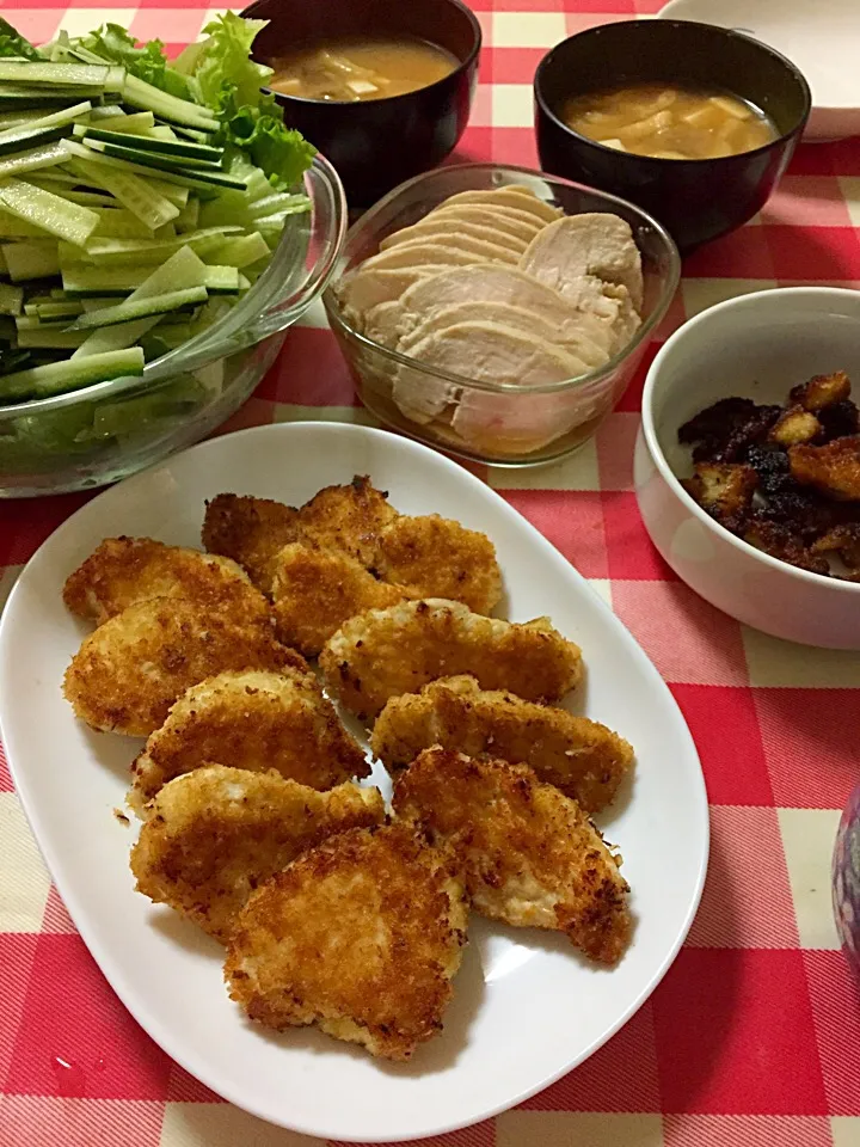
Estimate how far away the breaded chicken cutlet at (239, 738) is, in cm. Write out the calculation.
Edges: (131, 788), (369, 765)
True size ≈ 7.6 cm
Size in the image = √((369 − 131)² + (788 − 765)²) = 239 px
Focal length ≈ 1020 px
Distance = focal length × true size / size in the image = 1020 × 7.6 / 239 = 32.4 cm
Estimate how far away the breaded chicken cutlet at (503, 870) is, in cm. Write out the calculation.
Edges: (434, 747), (615, 964)
True size ≈ 8.5 cm
Size in the image = √((615 − 434)² + (964 − 747)²) = 283 px
Distance = focal length × true size / size in the image = 1020 × 8.5 / 283 = 30.6 cm
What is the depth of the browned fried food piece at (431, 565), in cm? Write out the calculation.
Edges: (377, 541), (503, 583)
True size ≈ 4.9 cm
Size in the image = √((503 − 377)² + (583 − 541)²) = 133 px
Distance = focal length × true size / size in the image = 1020 × 4.9 / 133 = 37.6 cm
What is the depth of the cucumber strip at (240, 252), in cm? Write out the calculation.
Edges: (206, 262), (261, 234)
True size ≈ 2.4 cm
Size in the image = √((261 − 206)² + (262 − 234)²) = 62 px
Distance = focal length × true size / size in the image = 1020 × 2.4 / 62 = 39.5 cm
